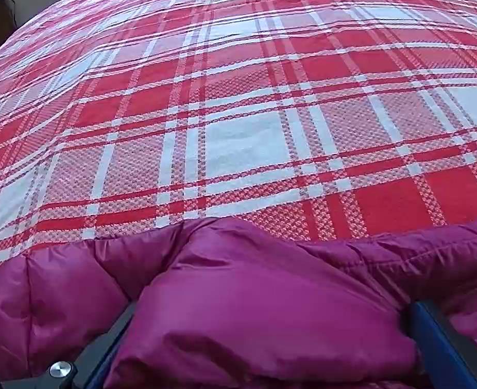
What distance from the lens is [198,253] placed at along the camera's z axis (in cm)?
9.8

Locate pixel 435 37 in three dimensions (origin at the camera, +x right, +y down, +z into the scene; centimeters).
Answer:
(17.3, -14.7, 22.3)

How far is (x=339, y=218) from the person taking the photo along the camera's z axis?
0.124m

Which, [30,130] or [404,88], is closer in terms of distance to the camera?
[404,88]

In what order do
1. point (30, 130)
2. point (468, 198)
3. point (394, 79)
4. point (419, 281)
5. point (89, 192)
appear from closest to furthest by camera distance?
point (419, 281), point (468, 198), point (89, 192), point (394, 79), point (30, 130)

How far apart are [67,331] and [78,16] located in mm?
607

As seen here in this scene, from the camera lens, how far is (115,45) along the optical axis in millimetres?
299

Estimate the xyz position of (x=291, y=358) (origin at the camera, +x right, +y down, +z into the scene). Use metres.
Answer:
(0.013, 0.041, 0.072)

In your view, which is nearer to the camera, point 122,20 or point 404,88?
point 404,88

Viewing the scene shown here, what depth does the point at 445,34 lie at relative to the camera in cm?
22.8

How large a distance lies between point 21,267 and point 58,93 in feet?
0.680

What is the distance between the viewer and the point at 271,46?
231 mm

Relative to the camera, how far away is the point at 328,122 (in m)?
0.163

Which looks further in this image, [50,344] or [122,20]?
[122,20]

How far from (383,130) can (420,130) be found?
0.86 inches

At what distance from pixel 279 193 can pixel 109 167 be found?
96 millimetres

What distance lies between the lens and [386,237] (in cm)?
10.1

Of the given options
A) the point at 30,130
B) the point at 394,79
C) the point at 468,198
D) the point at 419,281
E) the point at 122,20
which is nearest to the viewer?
the point at 419,281

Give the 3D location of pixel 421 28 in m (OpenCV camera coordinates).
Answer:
(0.167, -0.162, 0.237)

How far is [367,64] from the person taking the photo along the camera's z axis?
7.75 inches

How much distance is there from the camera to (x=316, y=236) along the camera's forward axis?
12.1 cm

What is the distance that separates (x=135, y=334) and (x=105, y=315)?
1.28 inches

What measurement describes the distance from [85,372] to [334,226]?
10.3 cm
